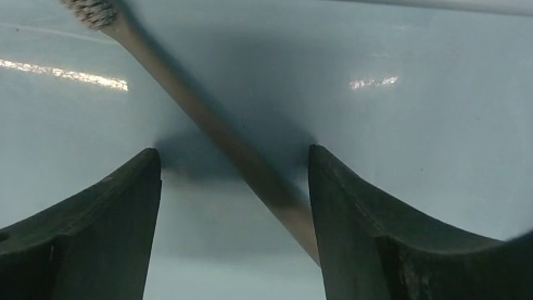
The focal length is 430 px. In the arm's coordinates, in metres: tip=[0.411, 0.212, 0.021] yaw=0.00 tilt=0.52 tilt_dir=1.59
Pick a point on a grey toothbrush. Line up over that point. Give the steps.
Grey toothbrush: at (97, 5)
Going straight down, the gripper lands at: (234, 156)
Error right in the picture ≈ -0.038 m
Error up in the picture ≈ 0.054 m
Picture right, in the arm's axes = (cos(yaw), sin(yaw)) = (cos(0.00), sin(0.00)) = (1.000, 0.000)
Picture up, in the arm's axes = (-sin(yaw), cos(yaw)) = (0.000, 1.000)
Move = error right × picture right + error up × picture up = -0.038 × (1.000, 0.000) + 0.054 × (0.000, 1.000) = (-0.038, 0.054) m
New position = tip + move = (0.411, 0.212) + (-0.038, 0.054) = (0.373, 0.266) m
Distance to move = √((-0.038)² + 0.054²) = 0.066 m
Lined up to begin with (within 0.02 m)? 0.066 ≥ 0.02, so no
